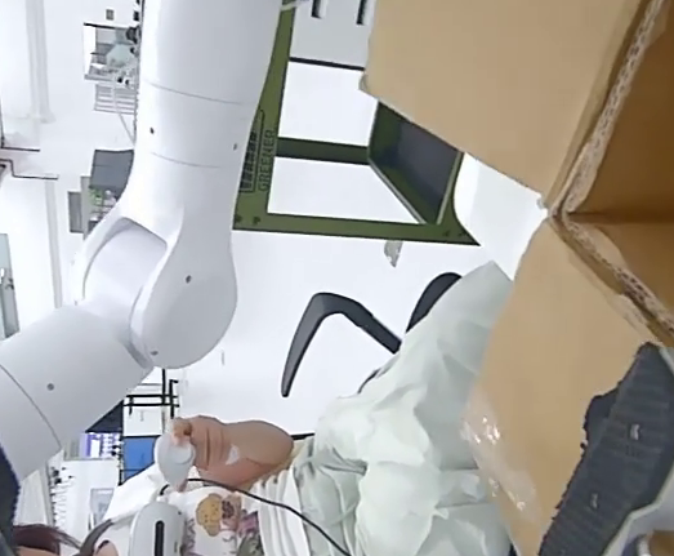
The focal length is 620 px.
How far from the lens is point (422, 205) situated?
94.6 centimetres

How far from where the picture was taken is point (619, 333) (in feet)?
0.643

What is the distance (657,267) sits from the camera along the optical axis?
20.3cm

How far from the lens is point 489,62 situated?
0.240 metres

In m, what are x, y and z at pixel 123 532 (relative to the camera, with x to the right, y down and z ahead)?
(-0.348, 0.403, 0.924)

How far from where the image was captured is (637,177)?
0.234 meters

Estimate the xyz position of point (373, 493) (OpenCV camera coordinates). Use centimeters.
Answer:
(3.6, 24.3, 67.6)

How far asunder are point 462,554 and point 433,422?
17.1 cm

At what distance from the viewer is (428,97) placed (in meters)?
0.262

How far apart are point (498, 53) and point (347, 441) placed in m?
0.649

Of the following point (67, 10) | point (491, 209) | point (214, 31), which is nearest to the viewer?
point (214, 31)

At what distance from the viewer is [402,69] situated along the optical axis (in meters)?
0.271

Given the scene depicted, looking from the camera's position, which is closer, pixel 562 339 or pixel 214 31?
pixel 562 339

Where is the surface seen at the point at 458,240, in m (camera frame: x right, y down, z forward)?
(0.167, -0.053, 0.906)

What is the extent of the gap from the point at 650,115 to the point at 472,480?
45.2 centimetres

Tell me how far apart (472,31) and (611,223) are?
0.089 m

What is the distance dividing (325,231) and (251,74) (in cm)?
44.8

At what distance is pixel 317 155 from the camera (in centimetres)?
108.4

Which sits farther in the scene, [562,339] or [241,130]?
[241,130]

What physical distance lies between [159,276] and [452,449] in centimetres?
32.5

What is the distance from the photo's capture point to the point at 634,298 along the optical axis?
0.196 meters

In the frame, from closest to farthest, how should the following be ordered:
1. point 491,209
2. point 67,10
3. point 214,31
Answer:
1. point 214,31
2. point 491,209
3. point 67,10
